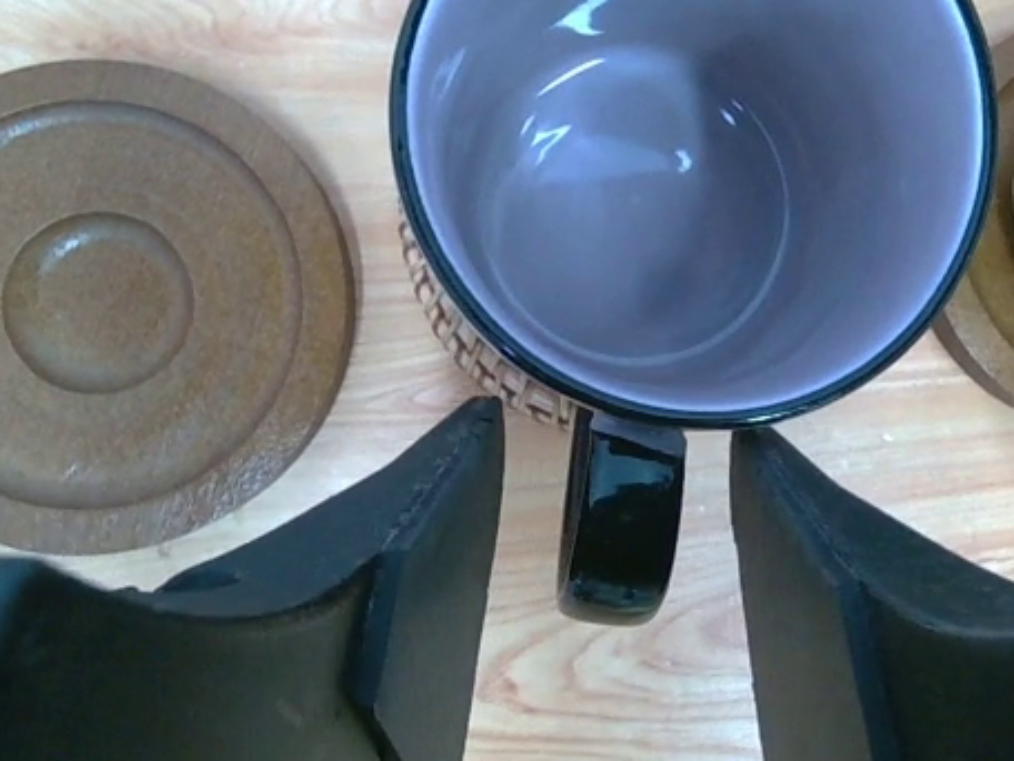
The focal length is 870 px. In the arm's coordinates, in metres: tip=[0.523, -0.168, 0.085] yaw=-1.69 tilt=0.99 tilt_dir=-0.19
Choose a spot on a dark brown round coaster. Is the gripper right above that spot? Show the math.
Dark brown round coaster: pixel (123, 272)
Going straight down, the gripper lands at: (614, 427)
Offset right in the picture: about -0.108 m
Offset up in the picture: about 0.032 m
Picture right, in the arm's axes = (cos(yaw), sin(yaw)) = (cos(-1.69), sin(-1.69)) = (-0.119, -0.993)
Picture up, in the arm's axes = (-sin(yaw), cos(yaw)) = (0.993, -0.119)
Move = offset right * picture right + offset up * picture up = -0.108 * (-0.119, -0.993) + 0.032 * (0.993, -0.119) = (0.045, 0.103) m
Goal = tip + move = (0.523, -0.168) + (0.045, 0.103) = (0.568, -0.065) m
Length of the move = sqrt(0.045^2 + 0.103^2) = 0.112 m
Lined up (within 0.02 m)? 0.112 >= 0.02, so no
